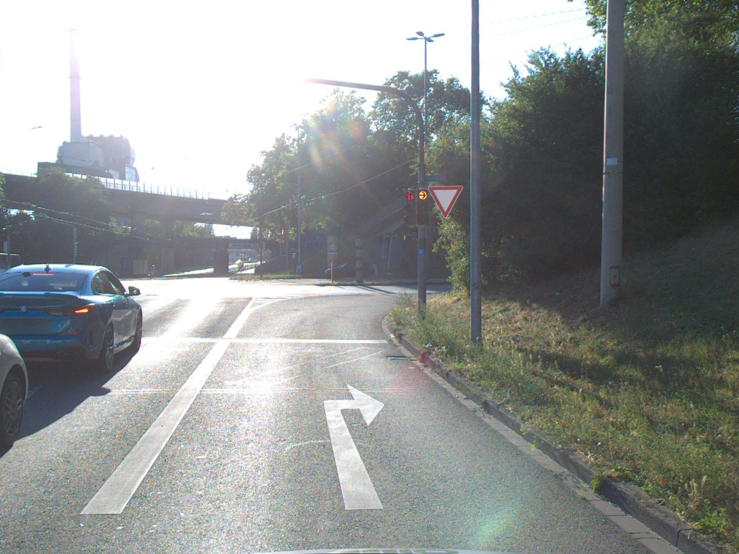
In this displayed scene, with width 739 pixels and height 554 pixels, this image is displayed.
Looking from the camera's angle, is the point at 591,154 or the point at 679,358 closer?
the point at 679,358

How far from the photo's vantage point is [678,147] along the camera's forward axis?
1640 cm

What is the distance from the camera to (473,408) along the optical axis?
8.07 meters

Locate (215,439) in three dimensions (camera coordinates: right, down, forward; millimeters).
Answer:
(-1348, 1362, 6539)

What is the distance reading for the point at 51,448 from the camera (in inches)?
240

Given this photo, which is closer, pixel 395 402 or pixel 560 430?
pixel 560 430

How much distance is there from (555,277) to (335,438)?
1211 centimetres

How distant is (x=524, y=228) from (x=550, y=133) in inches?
92.9

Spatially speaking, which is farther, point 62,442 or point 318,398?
point 318,398

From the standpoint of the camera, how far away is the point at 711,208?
55.9 ft

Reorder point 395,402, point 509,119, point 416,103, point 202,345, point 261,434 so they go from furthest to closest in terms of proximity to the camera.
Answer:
point 509,119 > point 416,103 > point 202,345 > point 395,402 > point 261,434

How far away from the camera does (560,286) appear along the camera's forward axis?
1620 centimetres

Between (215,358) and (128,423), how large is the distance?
4805mm

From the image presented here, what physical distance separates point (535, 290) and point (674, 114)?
4697 mm

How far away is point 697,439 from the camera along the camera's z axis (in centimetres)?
516

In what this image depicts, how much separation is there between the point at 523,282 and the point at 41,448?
1439cm

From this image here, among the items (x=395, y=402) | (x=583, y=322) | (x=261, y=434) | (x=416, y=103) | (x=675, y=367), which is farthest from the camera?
(x=416, y=103)

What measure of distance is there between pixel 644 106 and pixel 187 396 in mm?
12778

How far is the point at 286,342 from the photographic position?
14355 mm

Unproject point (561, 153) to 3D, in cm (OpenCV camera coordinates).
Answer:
(466, -286, 1817)

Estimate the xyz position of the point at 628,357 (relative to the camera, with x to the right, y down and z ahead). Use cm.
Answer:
(337, 100, 975)

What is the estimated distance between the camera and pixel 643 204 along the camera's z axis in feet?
56.7

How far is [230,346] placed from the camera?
13.6 meters
